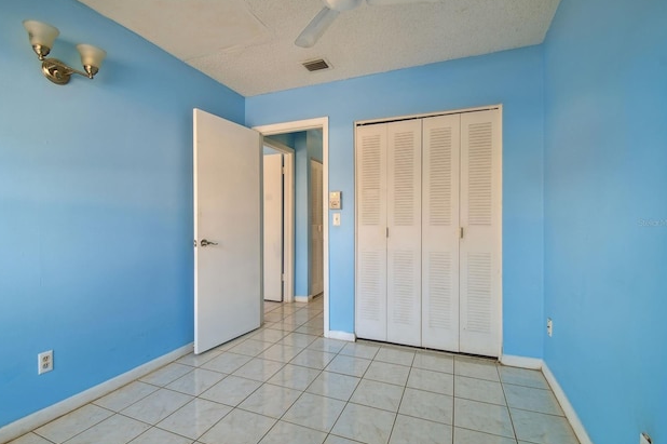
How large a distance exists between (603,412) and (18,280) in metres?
2.90

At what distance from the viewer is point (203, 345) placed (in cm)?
246

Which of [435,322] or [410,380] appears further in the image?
[435,322]

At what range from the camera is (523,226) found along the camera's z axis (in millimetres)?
2240

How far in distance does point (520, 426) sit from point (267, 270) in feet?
10.8

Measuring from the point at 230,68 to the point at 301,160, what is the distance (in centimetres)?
167

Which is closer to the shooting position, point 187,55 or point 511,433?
point 511,433

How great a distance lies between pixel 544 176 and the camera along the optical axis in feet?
7.10

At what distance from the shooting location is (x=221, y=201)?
262 cm

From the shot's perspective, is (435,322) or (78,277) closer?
(78,277)

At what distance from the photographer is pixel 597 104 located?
133 cm

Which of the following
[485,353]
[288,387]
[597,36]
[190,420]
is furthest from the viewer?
[485,353]

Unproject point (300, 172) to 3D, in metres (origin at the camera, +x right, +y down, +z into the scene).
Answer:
(-0.48, -0.72, 4.14)

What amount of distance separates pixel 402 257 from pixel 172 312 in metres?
2.02

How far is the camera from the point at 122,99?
2011mm

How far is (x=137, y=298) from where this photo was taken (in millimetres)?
2112

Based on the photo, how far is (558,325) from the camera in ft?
6.07

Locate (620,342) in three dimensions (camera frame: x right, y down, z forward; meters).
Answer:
(1.10, 0.47, 1.12)

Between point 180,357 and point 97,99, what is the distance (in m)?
2.04

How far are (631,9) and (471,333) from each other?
7.07 feet

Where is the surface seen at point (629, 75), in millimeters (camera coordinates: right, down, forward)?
(1094, -543, 1074)

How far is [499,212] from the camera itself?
2.31 metres

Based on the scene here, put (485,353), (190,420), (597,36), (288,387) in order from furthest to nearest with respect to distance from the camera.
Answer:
1. (485,353)
2. (288,387)
3. (190,420)
4. (597,36)
